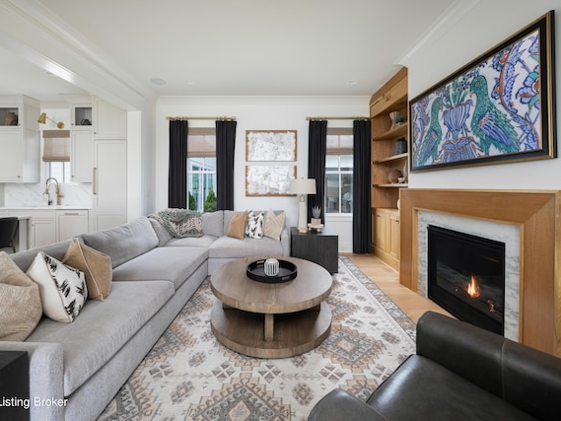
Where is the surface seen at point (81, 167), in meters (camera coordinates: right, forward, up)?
(-3.35, 4.21, 0.73)

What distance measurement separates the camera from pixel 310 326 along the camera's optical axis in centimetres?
202

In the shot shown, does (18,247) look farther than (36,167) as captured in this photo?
No

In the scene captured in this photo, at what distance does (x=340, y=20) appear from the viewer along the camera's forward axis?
8.08 feet

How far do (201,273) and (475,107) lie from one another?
10.2ft

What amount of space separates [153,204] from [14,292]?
11.7 feet

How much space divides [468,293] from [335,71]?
3.03 metres

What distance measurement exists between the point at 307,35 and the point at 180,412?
10.8 ft

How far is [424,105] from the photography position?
2.78 metres

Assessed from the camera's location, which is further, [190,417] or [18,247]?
[18,247]

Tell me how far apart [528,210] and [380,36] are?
218 centimetres

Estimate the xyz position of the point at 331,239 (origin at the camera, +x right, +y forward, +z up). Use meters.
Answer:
(0.70, 3.60, -0.40)

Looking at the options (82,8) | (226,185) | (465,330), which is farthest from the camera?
(226,185)

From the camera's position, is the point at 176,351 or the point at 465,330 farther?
the point at 176,351

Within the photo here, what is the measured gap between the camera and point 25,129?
4.28 m

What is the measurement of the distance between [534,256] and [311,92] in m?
3.62

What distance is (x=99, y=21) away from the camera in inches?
95.6

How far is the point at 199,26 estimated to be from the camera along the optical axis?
2.52 m

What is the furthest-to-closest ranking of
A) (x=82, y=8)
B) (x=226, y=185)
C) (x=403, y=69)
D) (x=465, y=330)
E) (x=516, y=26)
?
(x=226, y=185) → (x=403, y=69) → (x=82, y=8) → (x=516, y=26) → (x=465, y=330)

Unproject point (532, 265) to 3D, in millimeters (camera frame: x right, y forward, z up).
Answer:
(1592, 1686, -350)

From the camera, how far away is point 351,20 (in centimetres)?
247

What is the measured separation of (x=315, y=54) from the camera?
308cm

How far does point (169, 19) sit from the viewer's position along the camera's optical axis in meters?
2.41
